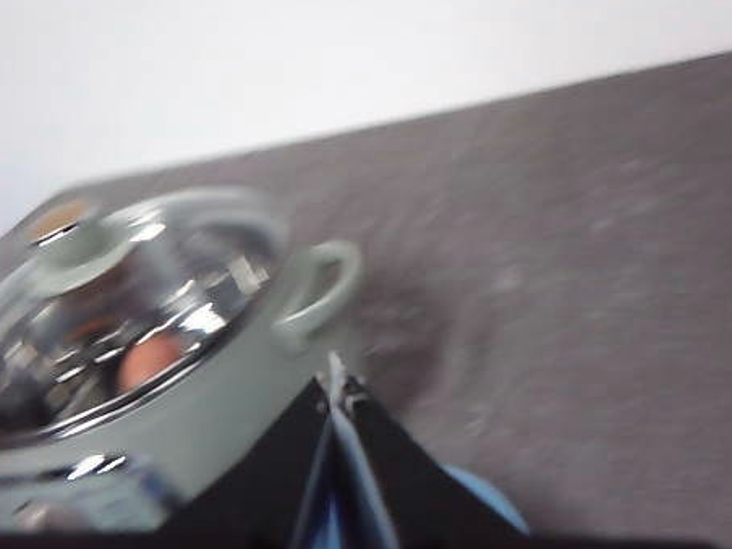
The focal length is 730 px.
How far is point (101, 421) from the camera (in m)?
0.34
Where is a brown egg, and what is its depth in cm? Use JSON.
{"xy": [157, 352], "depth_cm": 46.6}
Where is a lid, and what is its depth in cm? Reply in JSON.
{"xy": [83, 360], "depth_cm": 51.9}
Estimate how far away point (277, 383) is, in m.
0.39
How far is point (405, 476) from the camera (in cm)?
9.1
